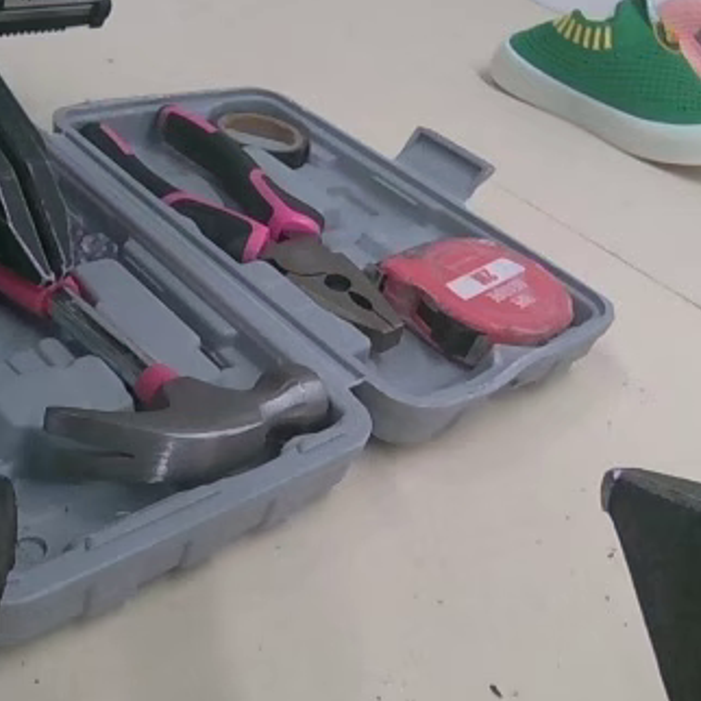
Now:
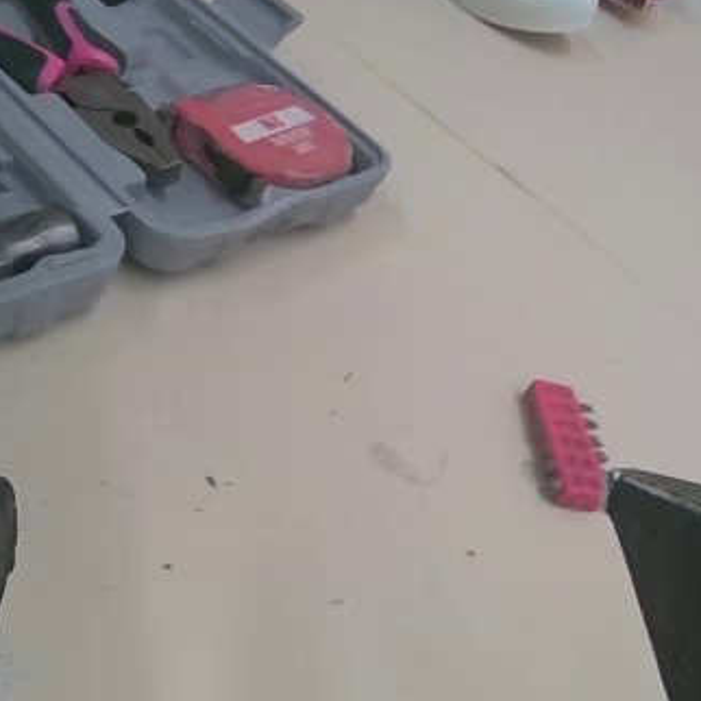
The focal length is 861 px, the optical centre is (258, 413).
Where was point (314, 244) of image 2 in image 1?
[541, 404]
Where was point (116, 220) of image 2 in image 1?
[354, 393]
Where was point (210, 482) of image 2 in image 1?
[494, 691]
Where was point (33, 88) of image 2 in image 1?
[242, 257]
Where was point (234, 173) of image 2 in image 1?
[455, 332]
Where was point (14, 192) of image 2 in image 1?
[242, 367]
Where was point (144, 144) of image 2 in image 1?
[362, 308]
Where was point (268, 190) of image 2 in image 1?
[496, 349]
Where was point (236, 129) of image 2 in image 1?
[451, 286]
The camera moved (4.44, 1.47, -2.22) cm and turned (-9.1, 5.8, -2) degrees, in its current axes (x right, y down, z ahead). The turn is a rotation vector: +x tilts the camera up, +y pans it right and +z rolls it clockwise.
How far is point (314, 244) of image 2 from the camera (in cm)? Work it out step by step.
Same point in image 1: (541, 404)
Lens distortion: small
Corrected for the turn = (541, 404) rotated by (9.1, -5.8, 2) degrees = (453, 276)
Disparity in x = 453 - 314 = 139 px
Pixels from centre = 453 - 258 = 195 px
Depth = (focal length * move right - pixels from centre * move ahead) / disparity = (861 * 4.44 - 195 * (-2.22)) / 139 = (3822.84 - (-432.9)) / 139 = 4255.74 / 139 = 30.6 cm
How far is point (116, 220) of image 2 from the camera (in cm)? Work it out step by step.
Same point in image 1: (354, 393)
Lens distortion: small
Corrected for the turn = (354, 393) rotated by (9.1, -5.8, 2) degrees = (270, 257)
Disparity in x = 270 - 116 = 154 px
Pixels from centre = 270 - 258 = 12 px
Depth = (focal length * move right - pixels from centre * move ahead) / disparity = (861 * 4.44 - 12 * (-2.22)) / 154 = (3822.84 - (-26.64)) / 154 = 3849.48 / 154 = 25.0 cm
